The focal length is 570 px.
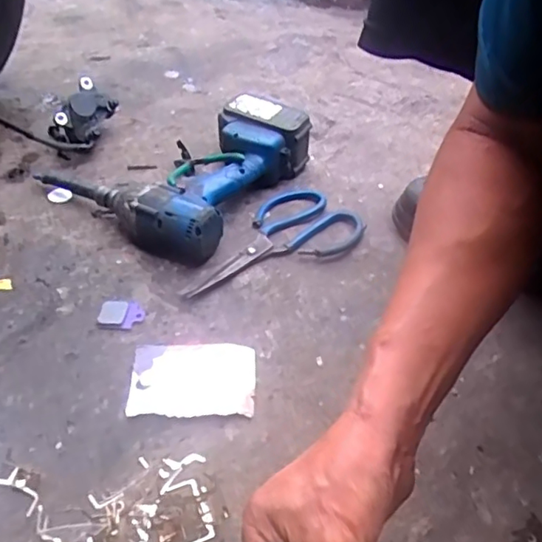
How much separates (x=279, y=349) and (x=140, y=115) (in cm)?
44.2

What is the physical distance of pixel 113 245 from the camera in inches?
24.47

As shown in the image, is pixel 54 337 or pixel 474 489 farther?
pixel 54 337

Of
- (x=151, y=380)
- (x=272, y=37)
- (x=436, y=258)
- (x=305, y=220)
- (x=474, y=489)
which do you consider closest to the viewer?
(x=436, y=258)

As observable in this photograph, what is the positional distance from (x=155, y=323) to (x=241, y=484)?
182 millimetres

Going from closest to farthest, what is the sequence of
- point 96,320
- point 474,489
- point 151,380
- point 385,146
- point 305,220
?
point 474,489, point 151,380, point 96,320, point 305,220, point 385,146

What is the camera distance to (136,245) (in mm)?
620

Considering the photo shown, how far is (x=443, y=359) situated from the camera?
32.6cm

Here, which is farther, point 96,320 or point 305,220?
point 305,220

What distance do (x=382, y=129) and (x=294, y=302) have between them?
369 millimetres

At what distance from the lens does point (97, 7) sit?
106.3 centimetres

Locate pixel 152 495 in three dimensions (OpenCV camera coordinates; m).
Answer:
(-0.089, 0.170, 0.429)

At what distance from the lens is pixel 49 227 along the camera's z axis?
0.638 m

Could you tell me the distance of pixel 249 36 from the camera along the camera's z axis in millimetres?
1004

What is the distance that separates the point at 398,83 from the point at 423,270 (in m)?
0.660

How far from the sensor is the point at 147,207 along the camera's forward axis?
0.584 metres

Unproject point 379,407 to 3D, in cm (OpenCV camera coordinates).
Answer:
(5.9, 7.4, 30.9)

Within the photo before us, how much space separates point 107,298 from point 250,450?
8.44 inches

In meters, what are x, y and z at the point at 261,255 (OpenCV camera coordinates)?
(-0.010, -0.016, 0.602)

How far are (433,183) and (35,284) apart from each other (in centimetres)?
41.7

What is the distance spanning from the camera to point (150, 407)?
0.475m

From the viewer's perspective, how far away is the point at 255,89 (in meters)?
0.871
